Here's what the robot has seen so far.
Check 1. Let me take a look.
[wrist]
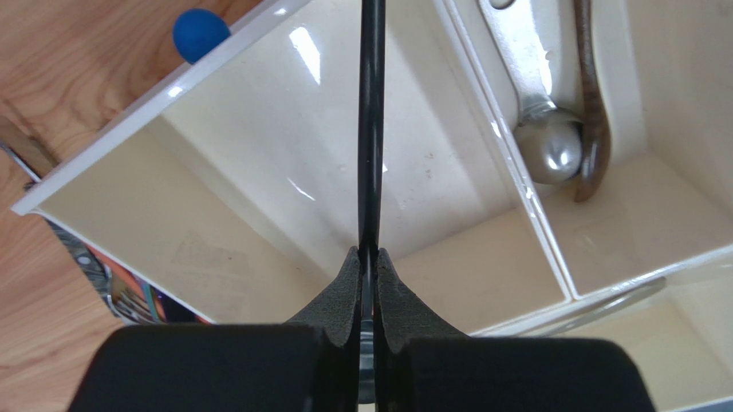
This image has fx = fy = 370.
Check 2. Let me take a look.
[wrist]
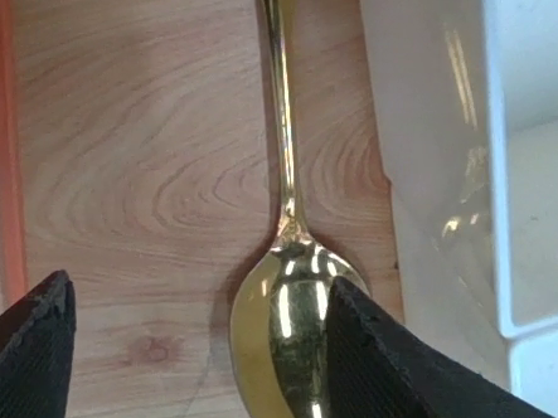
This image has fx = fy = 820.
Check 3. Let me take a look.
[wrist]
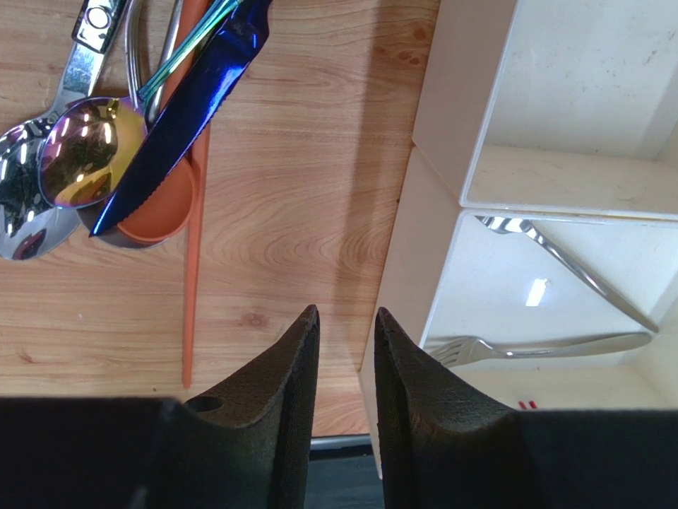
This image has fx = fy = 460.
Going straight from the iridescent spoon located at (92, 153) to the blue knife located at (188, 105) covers 4.3 centimeters.
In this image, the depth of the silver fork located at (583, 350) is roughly 32.6 centimeters.
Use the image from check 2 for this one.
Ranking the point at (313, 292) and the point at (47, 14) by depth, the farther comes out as the point at (313, 292).
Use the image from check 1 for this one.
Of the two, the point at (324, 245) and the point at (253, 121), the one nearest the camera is the point at (253, 121).
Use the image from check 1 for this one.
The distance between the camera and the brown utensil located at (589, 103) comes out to 17.6 centimeters.
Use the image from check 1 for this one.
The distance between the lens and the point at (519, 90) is 17.7 centimeters.
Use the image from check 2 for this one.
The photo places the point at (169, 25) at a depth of 19.2 centimeters.
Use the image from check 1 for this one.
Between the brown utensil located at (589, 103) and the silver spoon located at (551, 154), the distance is 3.0 centimeters.
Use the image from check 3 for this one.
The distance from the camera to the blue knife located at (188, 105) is 18.9 centimeters.
